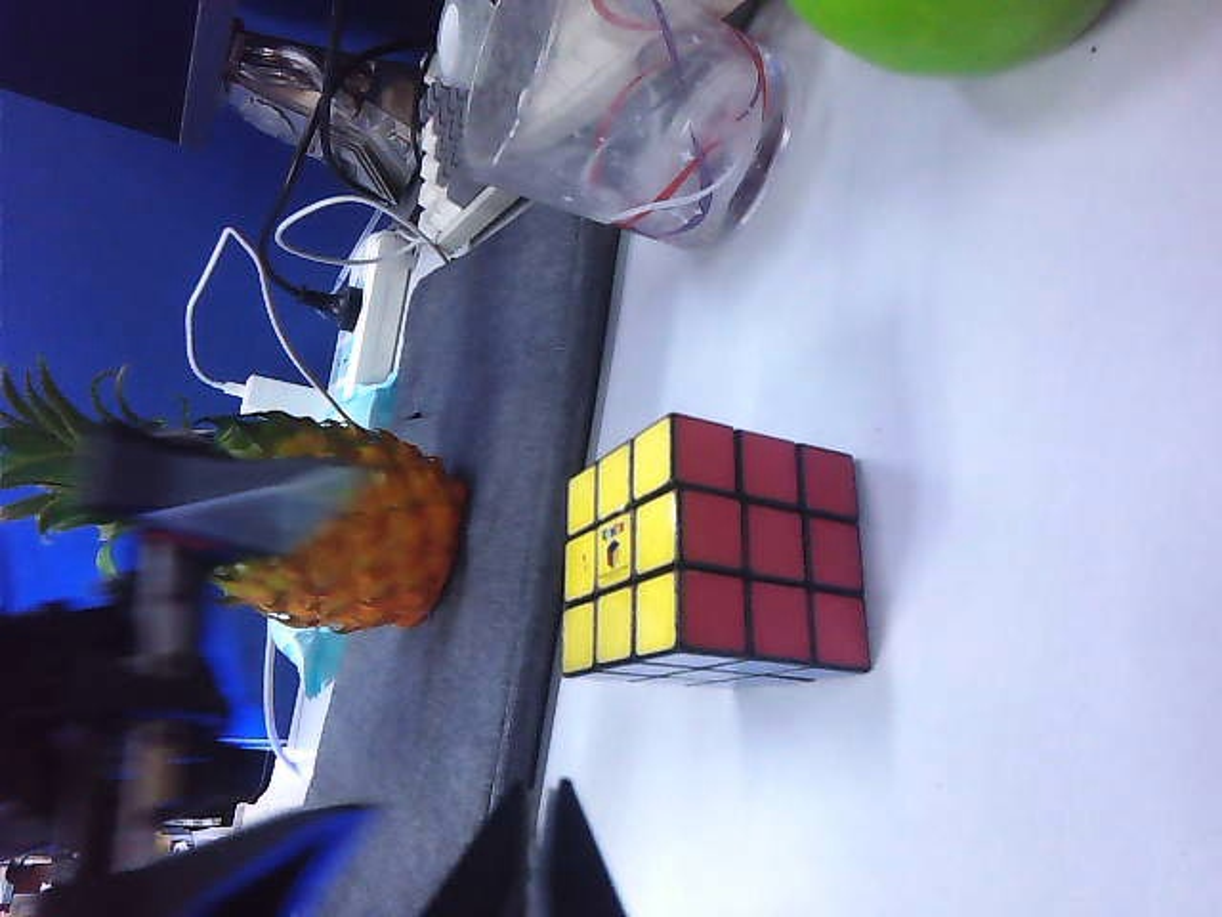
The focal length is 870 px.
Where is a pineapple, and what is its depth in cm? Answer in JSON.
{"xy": [375, 564], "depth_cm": 41.5}
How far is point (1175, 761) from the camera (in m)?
0.154
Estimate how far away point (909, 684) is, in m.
0.208
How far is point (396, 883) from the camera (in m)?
0.412
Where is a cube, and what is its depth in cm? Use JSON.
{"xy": [715, 545], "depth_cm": 20.7}
